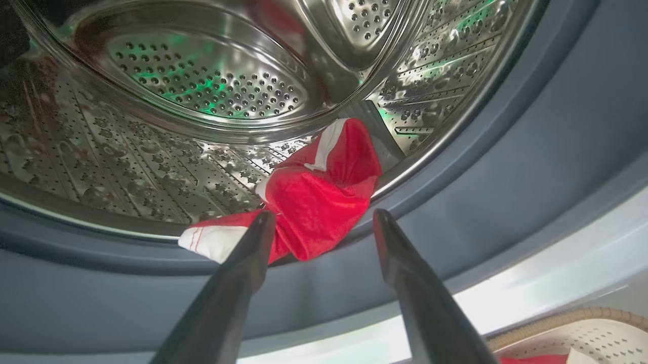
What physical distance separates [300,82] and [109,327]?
1.197 ft

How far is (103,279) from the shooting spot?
0.598 feet

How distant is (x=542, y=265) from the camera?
0.482 feet

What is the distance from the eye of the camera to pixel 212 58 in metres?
0.343

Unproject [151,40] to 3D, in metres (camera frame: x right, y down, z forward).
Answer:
(-0.232, -0.203, 0.311)

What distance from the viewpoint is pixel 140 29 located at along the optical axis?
30.1 centimetres

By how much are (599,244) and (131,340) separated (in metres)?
0.299

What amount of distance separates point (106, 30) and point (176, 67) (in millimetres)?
87

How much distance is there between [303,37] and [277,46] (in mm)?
41

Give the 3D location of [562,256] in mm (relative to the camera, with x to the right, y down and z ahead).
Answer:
(141, 38, 142)

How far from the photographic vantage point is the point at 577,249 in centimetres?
13.7

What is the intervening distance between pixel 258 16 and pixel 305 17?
6.4 cm

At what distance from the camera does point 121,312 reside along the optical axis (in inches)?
6.78

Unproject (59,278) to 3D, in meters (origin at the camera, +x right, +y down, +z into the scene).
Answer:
(-0.194, 0.061, 0.167)

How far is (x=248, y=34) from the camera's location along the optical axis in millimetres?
335

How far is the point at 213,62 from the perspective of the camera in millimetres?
346

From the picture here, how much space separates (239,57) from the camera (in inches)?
13.79

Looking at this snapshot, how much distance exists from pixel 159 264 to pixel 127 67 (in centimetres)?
29.3
